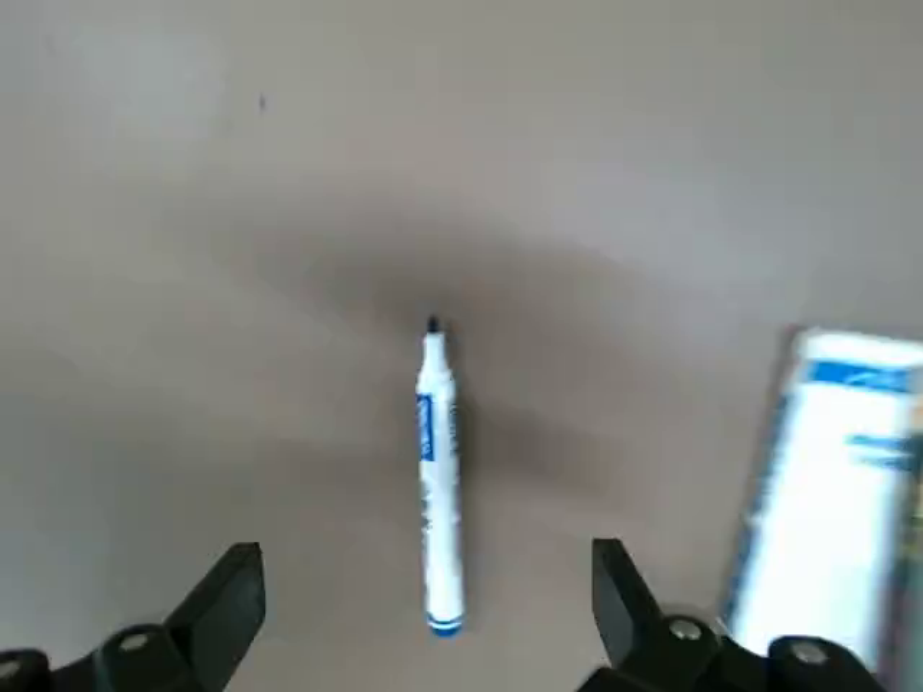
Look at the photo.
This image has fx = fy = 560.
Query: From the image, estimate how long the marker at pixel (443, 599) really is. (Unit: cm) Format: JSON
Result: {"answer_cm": 13.8}
